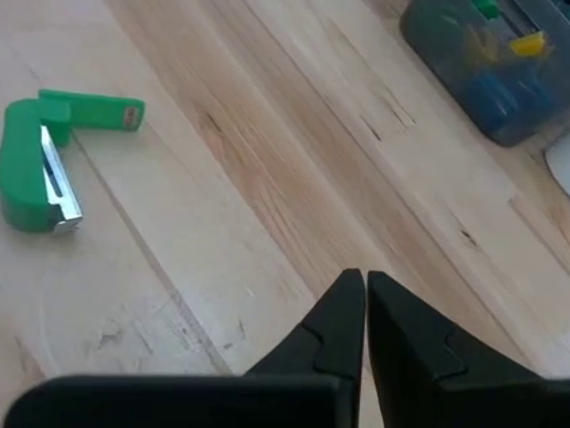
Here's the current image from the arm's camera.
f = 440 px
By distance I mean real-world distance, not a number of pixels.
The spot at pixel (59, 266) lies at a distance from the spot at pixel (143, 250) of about 2.5 cm.
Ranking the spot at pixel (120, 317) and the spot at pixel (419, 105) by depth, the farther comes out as the spot at pixel (419, 105).
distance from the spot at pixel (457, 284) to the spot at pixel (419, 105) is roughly 11.8 cm
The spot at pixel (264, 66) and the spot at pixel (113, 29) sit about 7.1 cm from each other.
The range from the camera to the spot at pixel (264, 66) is 22.7 cm.
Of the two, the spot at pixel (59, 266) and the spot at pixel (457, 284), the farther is the spot at pixel (457, 284).
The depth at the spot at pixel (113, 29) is 19.9 cm.
